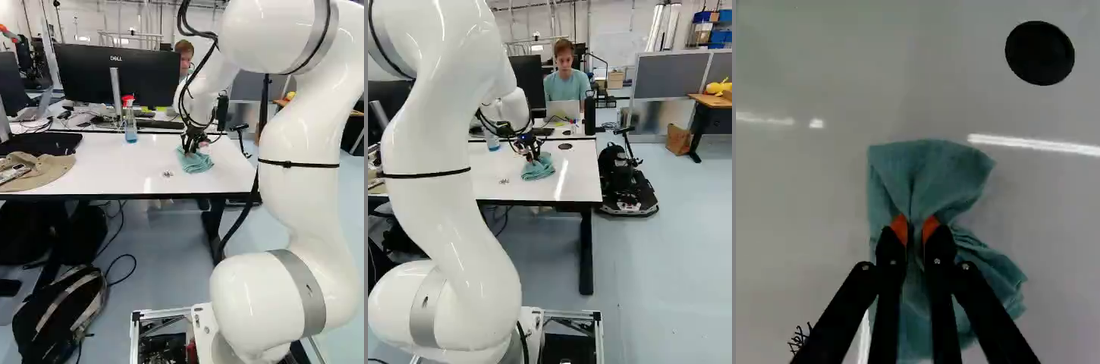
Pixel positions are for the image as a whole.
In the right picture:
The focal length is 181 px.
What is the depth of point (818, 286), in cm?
20.8
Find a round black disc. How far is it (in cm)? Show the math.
Position in the image: (1039, 52)
Endpoints: (1014, 28), (1065, 78)
Size in the image = √((1065 - 1014)² + (78 - 28)²) = 71 px
Actual size ≈ 9.1 cm
Depth = focal length × actual size / size in the image = 181 × 9.1 / 71 = 23.2 cm
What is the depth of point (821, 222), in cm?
21.3
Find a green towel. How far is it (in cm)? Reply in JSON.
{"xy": [929, 171], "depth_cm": 17.8}
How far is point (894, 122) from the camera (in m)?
0.221
